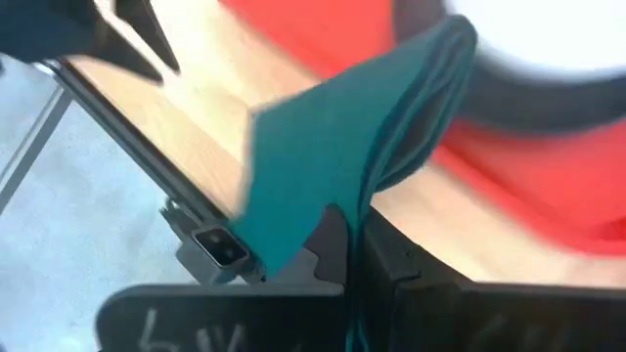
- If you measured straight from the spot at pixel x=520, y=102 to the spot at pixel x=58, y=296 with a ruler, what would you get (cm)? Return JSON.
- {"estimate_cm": 170.2}
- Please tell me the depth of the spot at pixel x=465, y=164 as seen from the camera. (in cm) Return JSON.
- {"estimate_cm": 25.8}
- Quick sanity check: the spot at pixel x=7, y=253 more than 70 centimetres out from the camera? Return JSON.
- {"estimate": true}
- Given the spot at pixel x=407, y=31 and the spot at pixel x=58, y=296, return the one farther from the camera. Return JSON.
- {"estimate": "spot at pixel x=58, y=296"}
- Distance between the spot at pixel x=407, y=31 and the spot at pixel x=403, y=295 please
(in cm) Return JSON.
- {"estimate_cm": 26.9}
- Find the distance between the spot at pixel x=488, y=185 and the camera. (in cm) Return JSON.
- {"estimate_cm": 25.1}
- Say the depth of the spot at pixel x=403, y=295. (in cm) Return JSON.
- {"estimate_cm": 5.6}
